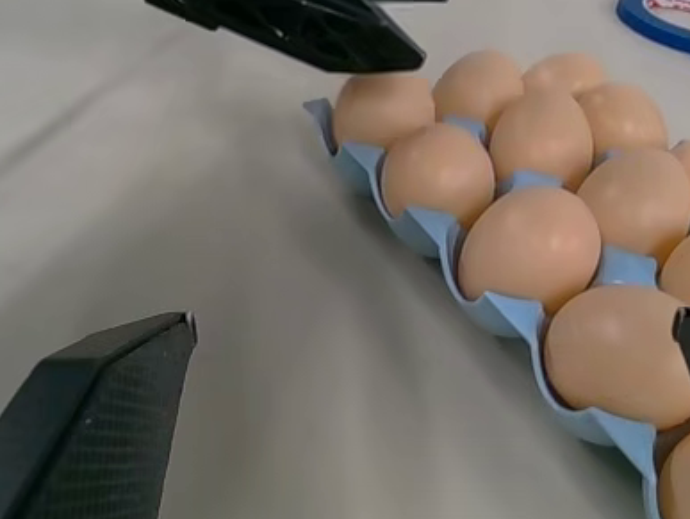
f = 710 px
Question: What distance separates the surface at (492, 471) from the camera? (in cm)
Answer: The surface at (492, 471) sits 20 cm from the camera.

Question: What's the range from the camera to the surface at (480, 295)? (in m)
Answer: Relative to the camera, the surface at (480, 295) sits at a depth of 0.22 m.

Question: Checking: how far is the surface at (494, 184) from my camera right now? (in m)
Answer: The surface at (494, 184) sits 0.26 m from the camera.

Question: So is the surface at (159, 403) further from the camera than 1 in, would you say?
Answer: yes

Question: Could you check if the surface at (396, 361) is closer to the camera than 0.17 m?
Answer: no

